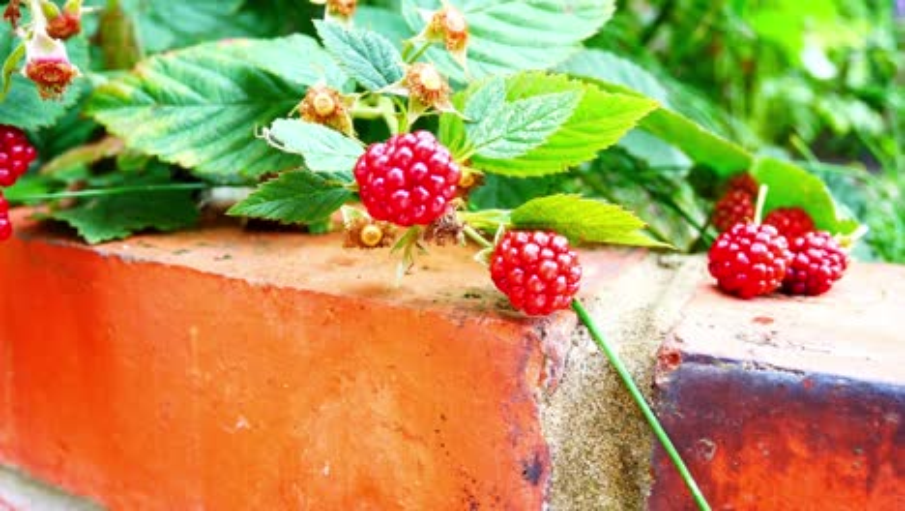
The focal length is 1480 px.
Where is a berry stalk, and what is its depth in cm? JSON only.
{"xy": [107, 192], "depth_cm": 29.2}
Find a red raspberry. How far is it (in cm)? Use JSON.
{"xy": [407, 179], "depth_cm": 23.2}
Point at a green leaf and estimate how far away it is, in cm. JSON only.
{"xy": [211, 105], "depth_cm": 29.6}
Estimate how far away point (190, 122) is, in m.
0.294
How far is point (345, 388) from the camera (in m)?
0.256
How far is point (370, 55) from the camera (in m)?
0.249
